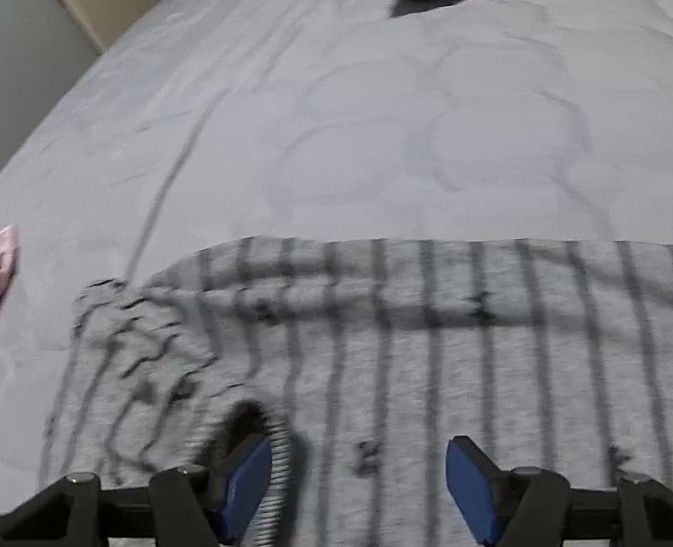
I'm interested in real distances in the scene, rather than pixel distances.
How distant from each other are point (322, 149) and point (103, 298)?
216mm

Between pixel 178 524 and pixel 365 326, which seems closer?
pixel 178 524

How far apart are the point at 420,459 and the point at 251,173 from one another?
300 millimetres

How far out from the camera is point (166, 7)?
1.240m

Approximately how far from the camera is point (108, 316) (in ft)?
0.934

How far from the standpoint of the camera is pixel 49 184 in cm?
65.6

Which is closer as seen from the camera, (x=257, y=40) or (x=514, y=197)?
(x=514, y=197)

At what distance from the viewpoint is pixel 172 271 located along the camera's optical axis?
12.32 inches

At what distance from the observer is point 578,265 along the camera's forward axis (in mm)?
230

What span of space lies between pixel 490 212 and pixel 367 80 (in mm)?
234

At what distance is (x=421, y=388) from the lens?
233 mm

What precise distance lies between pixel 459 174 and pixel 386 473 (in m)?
0.212

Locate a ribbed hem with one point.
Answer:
(279, 478)

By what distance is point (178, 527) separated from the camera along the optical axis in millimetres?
68

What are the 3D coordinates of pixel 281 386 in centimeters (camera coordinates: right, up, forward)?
(-2.9, -5.9, 26.1)

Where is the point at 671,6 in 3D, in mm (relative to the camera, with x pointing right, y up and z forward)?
(349, 301, 395)

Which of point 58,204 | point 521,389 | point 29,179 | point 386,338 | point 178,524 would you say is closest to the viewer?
point 178,524

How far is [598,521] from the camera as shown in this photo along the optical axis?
70mm
